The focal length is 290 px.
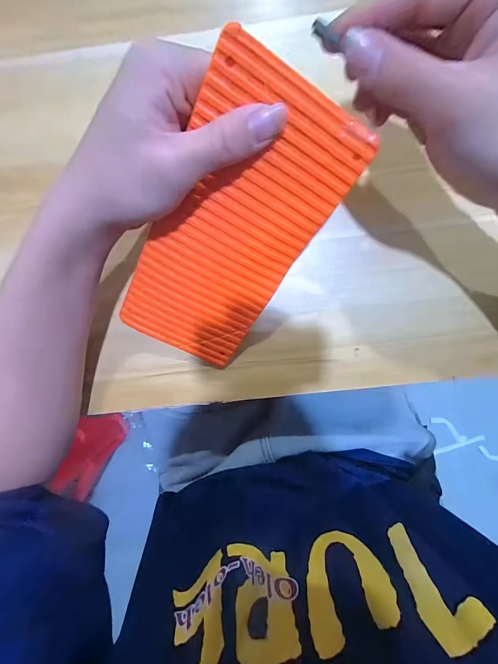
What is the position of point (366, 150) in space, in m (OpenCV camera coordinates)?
(0.066, -0.102, 0.166)

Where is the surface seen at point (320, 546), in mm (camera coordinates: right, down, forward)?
(58, 173, 237)

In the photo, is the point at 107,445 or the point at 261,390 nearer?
the point at 261,390

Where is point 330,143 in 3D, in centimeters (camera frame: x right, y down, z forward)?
(4.6, -10.6, 16.5)

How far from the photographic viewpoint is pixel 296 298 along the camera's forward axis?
26.4cm

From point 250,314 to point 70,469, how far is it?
0.862 m

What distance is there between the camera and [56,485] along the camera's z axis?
2.581ft

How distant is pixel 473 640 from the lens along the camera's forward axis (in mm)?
165

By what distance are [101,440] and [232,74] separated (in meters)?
0.979

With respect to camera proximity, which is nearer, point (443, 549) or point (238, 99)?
point (238, 99)

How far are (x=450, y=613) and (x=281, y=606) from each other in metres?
0.107

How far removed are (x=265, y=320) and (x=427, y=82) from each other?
0.589ft

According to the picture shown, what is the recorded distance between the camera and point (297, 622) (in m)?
0.198

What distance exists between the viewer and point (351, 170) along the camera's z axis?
0.173m

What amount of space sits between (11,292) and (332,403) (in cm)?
34.5

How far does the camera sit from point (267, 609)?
20.6 centimetres

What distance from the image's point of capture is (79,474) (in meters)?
0.839

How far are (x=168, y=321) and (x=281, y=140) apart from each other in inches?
5.90

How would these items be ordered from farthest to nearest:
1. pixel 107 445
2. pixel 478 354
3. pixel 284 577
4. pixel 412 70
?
pixel 107 445 → pixel 478 354 → pixel 284 577 → pixel 412 70

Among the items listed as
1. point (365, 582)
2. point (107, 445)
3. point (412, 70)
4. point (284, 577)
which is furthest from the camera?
point (107, 445)

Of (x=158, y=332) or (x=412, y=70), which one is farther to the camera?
(x=158, y=332)

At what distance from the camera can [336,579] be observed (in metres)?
0.214

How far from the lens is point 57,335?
8.51 inches
